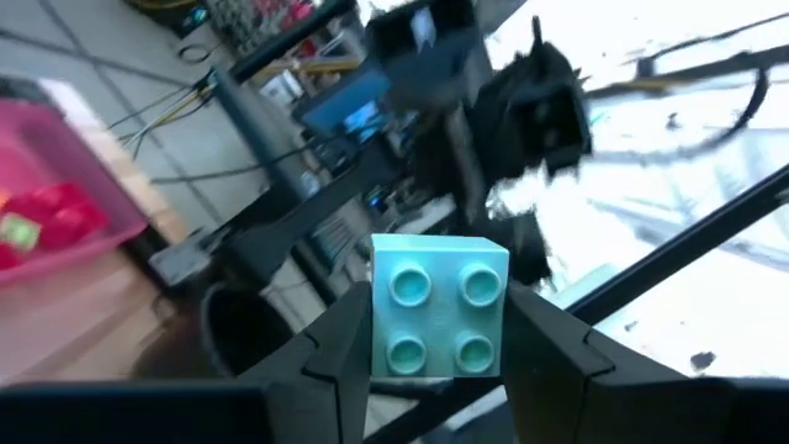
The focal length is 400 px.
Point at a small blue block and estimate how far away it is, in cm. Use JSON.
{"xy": [439, 273], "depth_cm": 9.1}
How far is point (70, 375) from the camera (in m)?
0.386
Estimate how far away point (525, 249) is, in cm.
24.4
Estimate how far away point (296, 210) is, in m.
0.584
